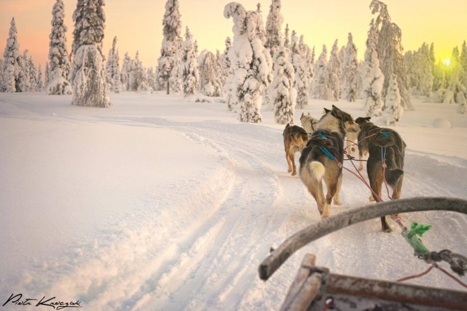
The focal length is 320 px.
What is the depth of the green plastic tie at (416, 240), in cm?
221.5
